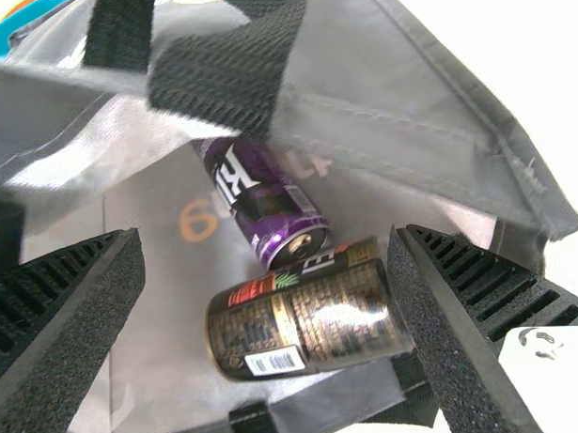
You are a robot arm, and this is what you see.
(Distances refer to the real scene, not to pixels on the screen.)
how far apart the point at 545,301 and the point at 340,205
Reply in plain English.
Answer:
That's roughly 8.8 inches.
Which is farther from the spot the photo was taken from, the purple can at 264,202 or the point at 340,205? Reply in plain English.
Answer:
The point at 340,205, it's more distant.
The purple can at 264,202 to the spot at 307,322, how far? Reply in plain English.
Answer:
Around 3.7 inches.
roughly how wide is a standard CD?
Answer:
about 12 cm
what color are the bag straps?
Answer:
black
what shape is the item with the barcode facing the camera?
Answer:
It's a cylinder lying on its side.
Between the spot at 307,322 and the point at 24,319, what's closest to the camera? Reply in plain English.
Answer:
The point at 24,319, it seems.
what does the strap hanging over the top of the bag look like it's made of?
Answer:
It looks like woven fabric webbing.
